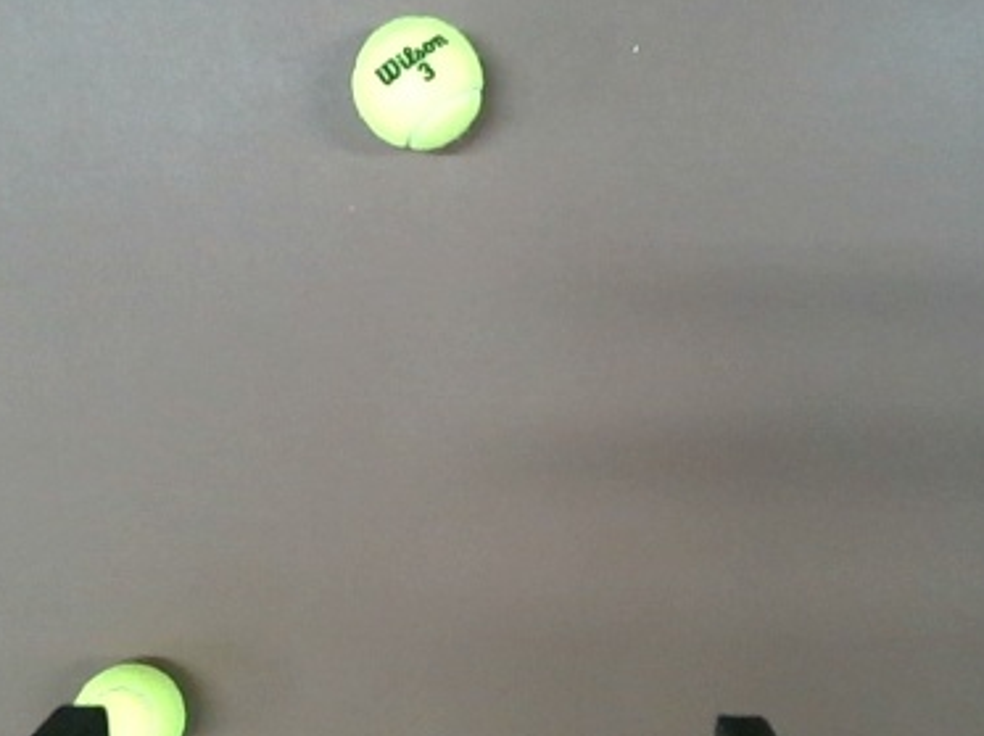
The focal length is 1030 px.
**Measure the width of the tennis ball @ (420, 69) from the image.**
Approx. 6.7 centimetres.

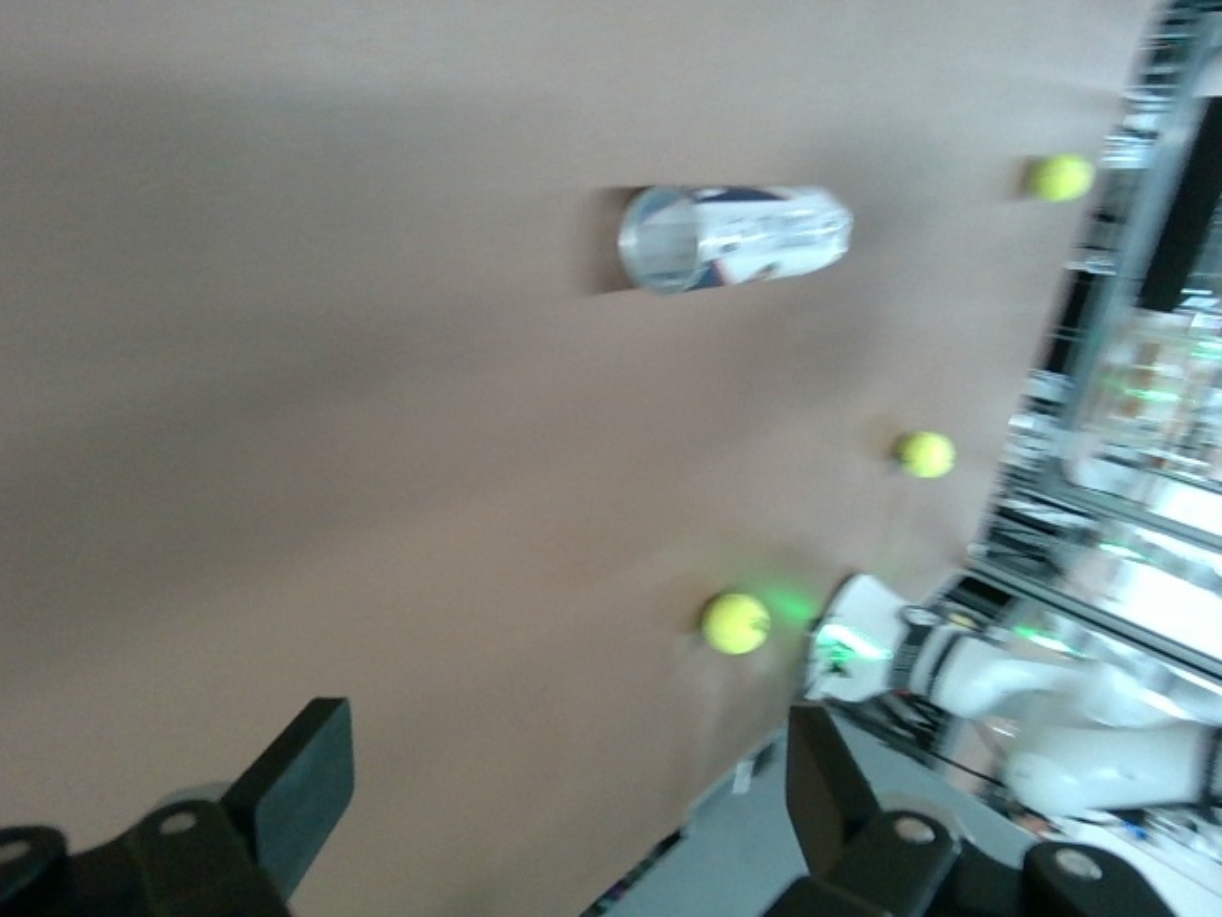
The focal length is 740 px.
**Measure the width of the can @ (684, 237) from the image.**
Approx. 6.9 centimetres.

